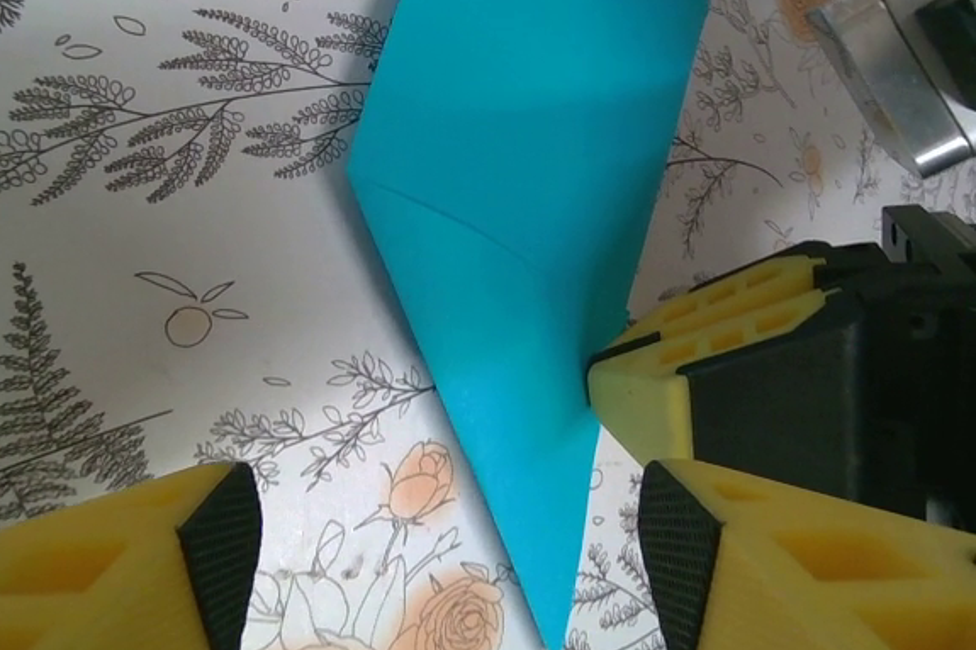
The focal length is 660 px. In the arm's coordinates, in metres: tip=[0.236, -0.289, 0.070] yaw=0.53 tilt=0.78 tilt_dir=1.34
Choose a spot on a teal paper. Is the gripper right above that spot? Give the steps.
Teal paper: pixel (525, 102)
Going straight down, the gripper lands at: (301, 431)
Error right in the picture: about 0.056 m
Error up in the picture: about 0.077 m
Picture right, in the arm's axes = (cos(yaw), sin(yaw)) = (cos(0.53), sin(0.53)) = (0.863, 0.506)
Picture up, in the arm's axes = (-sin(yaw), cos(yaw)) = (-0.506, 0.863)
Move = error right * picture right + error up * picture up = 0.056 * (0.863, 0.506) + 0.077 * (-0.506, 0.863) = (0.009, 0.095) m
Target = tip + move = (0.236, -0.289) + (0.009, 0.095) = (0.245, -0.194) m
Length of the move = sqrt(0.009^2 + 0.095^2) = 0.095 m
Lined up (within 0.02 m)? 0.095 >= 0.02, so no
